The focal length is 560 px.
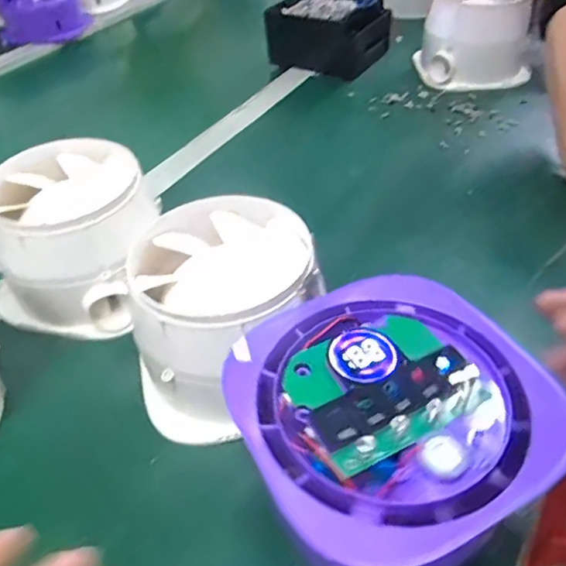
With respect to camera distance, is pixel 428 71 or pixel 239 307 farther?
pixel 428 71

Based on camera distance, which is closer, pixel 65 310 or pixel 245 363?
pixel 245 363

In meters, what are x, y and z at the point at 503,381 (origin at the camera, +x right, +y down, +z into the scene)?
(0.104, 0.046, 0.264)

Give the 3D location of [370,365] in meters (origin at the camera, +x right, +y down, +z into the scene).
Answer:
(0.042, 0.040, 0.270)

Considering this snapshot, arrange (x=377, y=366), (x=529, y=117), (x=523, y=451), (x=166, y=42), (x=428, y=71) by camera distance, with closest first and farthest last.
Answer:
(x=523, y=451) < (x=377, y=366) < (x=529, y=117) < (x=428, y=71) < (x=166, y=42)

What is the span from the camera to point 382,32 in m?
0.75

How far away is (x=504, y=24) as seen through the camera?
26.22 inches

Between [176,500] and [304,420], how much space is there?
0.17 meters

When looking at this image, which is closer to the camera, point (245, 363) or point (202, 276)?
point (245, 363)

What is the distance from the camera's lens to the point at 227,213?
0.38 metres

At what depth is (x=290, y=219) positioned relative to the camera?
1.176ft

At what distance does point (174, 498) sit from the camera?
37.5 cm

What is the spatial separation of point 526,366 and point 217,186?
1.254ft

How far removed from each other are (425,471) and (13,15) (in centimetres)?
94.2

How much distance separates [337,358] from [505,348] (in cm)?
8.4

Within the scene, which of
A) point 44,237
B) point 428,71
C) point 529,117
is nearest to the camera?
point 44,237

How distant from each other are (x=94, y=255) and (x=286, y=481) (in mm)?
234

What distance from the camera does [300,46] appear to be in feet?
2.42

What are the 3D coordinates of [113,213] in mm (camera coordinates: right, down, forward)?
(-120, -49, 392)

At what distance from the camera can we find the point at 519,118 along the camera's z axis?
2.067ft

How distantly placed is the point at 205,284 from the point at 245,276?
0.085ft

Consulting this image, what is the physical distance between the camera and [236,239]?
36.7 cm

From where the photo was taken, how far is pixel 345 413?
0.25m
